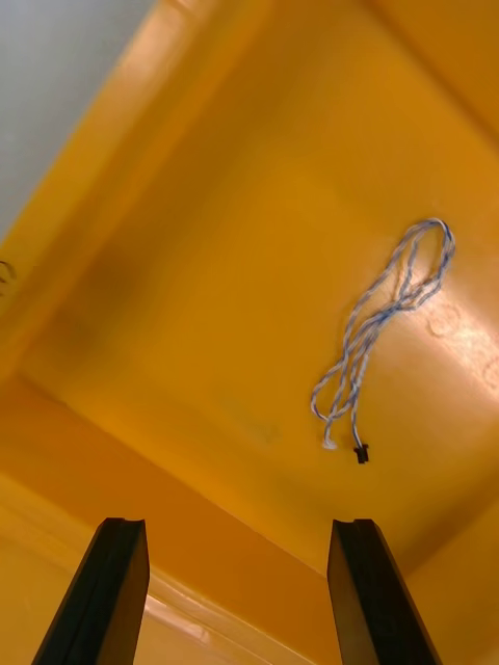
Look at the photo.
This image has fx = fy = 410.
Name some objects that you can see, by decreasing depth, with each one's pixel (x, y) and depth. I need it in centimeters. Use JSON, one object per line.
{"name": "blue white twisted cable", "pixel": [357, 347], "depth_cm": 24.2}
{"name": "yellow plastic bin", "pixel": [189, 264], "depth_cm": 22.6}

